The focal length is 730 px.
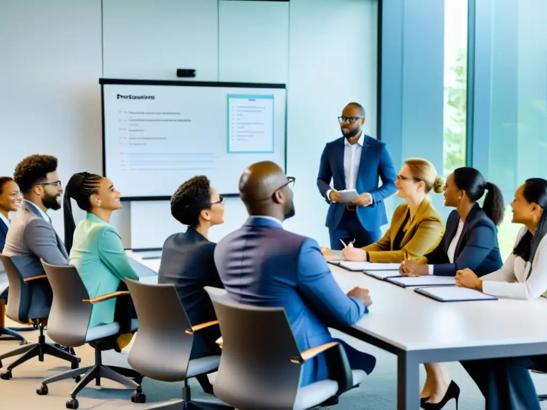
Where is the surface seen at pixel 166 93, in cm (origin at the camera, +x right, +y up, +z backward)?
(-109, 114, -745)

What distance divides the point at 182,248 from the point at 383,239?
5.68ft

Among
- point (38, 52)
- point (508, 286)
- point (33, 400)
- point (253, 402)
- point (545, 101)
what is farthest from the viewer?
point (38, 52)

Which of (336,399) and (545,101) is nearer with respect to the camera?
(336,399)

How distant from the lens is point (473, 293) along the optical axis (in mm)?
3285

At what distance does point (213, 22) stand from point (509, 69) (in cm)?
305

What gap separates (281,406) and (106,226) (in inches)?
71.6

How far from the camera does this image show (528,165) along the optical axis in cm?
627

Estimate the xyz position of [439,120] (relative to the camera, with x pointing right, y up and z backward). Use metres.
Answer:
(1.71, 0.87, -7.52)

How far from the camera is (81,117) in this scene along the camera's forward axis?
24.3ft

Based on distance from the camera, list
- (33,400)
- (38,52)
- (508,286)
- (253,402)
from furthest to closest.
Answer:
(38,52), (33,400), (508,286), (253,402)

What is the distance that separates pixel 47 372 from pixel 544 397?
3010 mm

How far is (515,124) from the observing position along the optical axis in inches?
252

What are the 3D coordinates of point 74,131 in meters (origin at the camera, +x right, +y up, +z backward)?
(-2.01, 0.74, -7.39)

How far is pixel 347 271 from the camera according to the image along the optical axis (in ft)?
13.2

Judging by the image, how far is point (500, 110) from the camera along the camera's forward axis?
6602mm

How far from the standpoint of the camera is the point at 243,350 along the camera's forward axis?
265 centimetres

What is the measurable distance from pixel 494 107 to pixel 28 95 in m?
4.49

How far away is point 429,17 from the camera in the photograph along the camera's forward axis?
7594 millimetres

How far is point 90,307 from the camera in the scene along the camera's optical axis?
3.86m

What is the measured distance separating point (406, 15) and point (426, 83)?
78cm

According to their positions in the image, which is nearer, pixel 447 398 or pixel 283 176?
pixel 283 176

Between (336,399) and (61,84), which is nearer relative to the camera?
(336,399)
